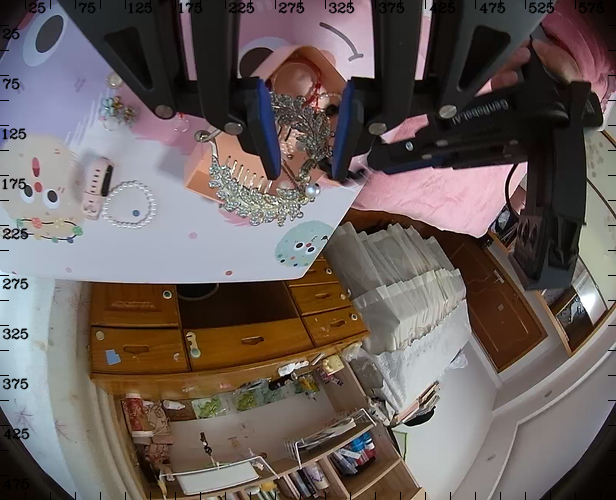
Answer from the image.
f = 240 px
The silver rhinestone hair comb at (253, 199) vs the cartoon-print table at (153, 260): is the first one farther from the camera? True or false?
false

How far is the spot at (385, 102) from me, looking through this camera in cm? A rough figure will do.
6 cm.

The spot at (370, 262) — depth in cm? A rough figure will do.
Maybe 129 cm.

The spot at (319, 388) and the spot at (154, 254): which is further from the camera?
The spot at (319, 388) is further away.

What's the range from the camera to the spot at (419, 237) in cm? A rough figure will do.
It's roughly 195 cm from the lens.

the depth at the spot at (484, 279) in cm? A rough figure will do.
I'd estimate 246 cm.

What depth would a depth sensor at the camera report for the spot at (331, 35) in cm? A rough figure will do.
19 cm or so.

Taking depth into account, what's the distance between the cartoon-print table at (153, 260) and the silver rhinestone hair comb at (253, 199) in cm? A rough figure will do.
I get 27 cm.

